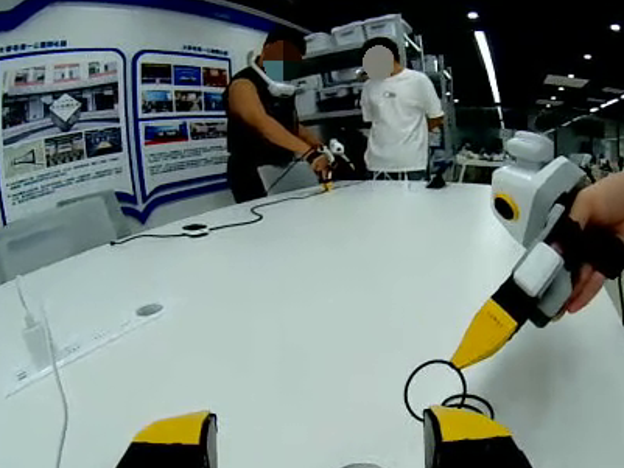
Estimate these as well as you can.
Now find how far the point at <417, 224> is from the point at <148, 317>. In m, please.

0.60 m

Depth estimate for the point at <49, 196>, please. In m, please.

1.50 m

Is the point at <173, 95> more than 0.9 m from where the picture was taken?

Yes

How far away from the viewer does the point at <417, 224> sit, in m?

0.75 m

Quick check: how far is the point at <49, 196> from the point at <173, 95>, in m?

1.17 m

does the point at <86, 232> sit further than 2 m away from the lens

No

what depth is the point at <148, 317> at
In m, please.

0.39 m

